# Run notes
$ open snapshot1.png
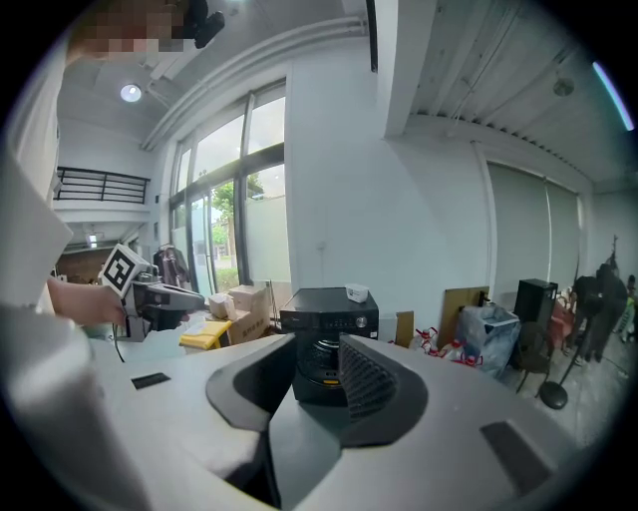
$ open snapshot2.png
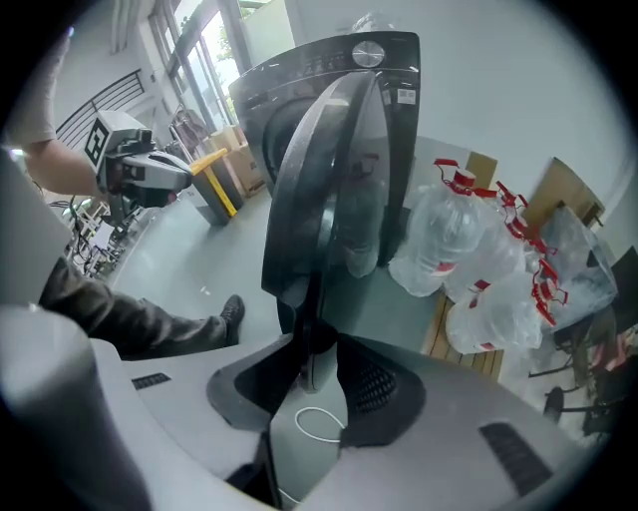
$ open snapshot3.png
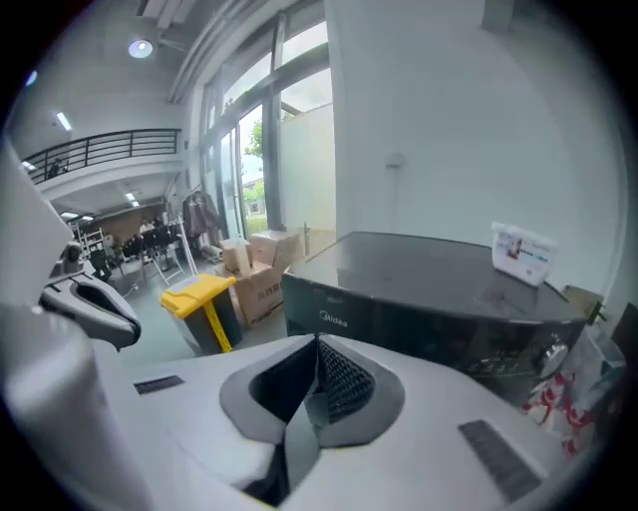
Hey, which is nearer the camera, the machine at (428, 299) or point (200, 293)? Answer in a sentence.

The machine at (428, 299) is the nearer one.

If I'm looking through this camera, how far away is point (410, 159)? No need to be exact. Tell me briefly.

Roughly 0.7 m.

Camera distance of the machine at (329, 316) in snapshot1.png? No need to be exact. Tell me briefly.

0.8 m from the camera.

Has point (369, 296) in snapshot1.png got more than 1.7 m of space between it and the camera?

no

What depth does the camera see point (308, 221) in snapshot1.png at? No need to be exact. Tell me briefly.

About 1.7 m from the camera.

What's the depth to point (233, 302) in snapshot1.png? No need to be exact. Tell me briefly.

1.6 m.

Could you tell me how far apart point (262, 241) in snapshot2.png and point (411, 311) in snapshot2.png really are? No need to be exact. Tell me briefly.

Just about 1.0 m.

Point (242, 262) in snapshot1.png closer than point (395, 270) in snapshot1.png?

no

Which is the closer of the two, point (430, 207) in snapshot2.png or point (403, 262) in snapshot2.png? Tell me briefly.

Point (430, 207) in snapshot2.png.

